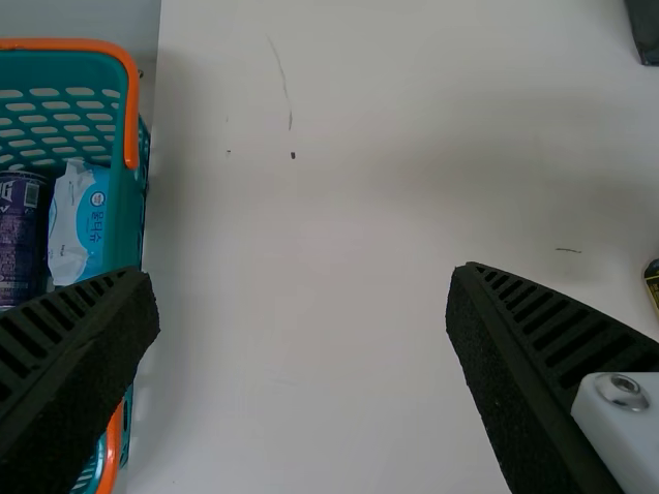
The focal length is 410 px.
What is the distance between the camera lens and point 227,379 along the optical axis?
312 millimetres

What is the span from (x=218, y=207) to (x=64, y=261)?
22.3 centimetres

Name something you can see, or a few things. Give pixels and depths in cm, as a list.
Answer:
- blue-and-white pack (79, 221): 45.1 cm
- purple can (20, 236): 42.5 cm

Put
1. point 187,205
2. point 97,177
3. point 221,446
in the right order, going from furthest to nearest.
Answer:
point 97,177
point 187,205
point 221,446

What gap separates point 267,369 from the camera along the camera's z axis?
31.5 centimetres

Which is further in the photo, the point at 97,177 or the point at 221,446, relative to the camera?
the point at 97,177

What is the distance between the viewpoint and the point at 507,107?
0.38 meters

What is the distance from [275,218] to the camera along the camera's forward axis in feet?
1.13

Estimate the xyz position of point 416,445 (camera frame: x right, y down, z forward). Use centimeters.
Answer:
(6.6, 15.1, 30.7)

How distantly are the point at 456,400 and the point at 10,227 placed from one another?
47.3 centimetres

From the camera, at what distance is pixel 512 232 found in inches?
13.88

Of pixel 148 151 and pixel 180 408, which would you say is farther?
pixel 148 151

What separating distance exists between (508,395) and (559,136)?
1.235ft

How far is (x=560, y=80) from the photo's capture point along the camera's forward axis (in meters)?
0.39

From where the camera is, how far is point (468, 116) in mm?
378

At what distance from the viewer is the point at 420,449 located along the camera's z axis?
30.6 centimetres

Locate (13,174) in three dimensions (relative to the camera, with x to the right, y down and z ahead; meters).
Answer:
(-0.335, -0.078, 0.423)

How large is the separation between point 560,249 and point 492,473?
0.19 metres
